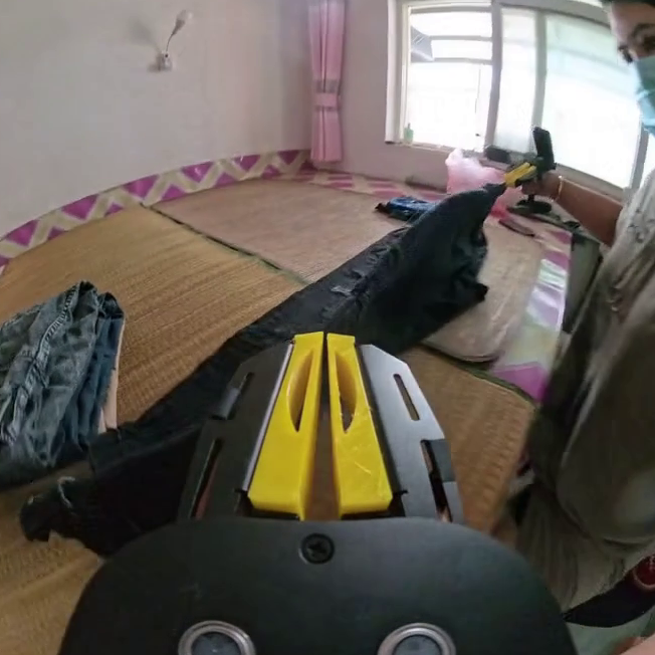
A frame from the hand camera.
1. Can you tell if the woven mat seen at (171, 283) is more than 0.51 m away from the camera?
yes
